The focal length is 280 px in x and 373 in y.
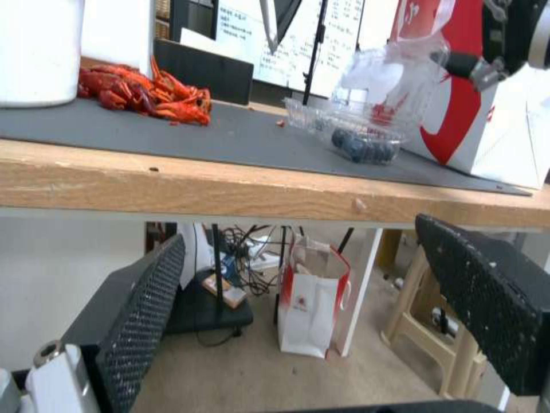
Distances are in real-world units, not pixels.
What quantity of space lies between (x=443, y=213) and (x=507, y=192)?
189 mm

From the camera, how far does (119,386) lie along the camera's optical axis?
74mm

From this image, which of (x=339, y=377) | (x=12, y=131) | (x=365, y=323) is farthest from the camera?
(x=365, y=323)

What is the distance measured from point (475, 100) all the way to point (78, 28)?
0.55 metres

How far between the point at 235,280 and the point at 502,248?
4.393ft

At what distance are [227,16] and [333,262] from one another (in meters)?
1.77

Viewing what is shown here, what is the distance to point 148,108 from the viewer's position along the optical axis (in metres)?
0.32

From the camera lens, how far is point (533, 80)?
0.45 metres

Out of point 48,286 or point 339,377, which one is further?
point 339,377

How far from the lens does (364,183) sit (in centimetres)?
29.5

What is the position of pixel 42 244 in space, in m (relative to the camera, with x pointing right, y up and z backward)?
(-0.650, -0.060, -0.769)

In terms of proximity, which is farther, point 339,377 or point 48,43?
point 339,377

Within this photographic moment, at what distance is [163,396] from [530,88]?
1.11 m

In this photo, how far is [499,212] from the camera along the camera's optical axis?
1.181ft

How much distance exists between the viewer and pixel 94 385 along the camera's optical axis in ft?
0.23

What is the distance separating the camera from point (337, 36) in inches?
103.83

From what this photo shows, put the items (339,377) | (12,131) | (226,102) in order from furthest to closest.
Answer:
(339,377), (226,102), (12,131)

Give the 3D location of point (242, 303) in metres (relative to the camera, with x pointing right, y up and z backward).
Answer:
(-0.148, -0.303, -1.271)

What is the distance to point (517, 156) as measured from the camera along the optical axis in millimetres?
480

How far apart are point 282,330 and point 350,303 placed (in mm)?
303

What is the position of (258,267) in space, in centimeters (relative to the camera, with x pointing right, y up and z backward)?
(-10.2, -23.7, -167.1)

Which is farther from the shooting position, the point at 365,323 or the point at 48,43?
the point at 365,323

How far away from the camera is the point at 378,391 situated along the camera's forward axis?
1.15 meters
